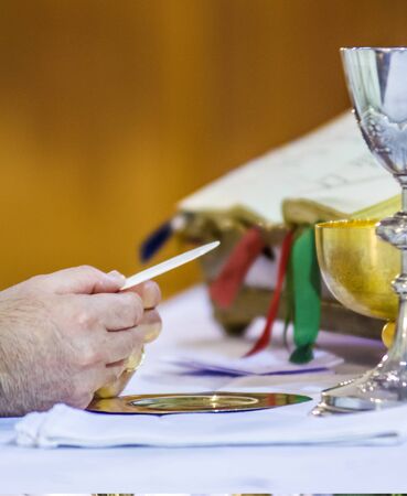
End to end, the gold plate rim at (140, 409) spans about 18 centimeters.
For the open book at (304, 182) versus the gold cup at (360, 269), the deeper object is the open book.
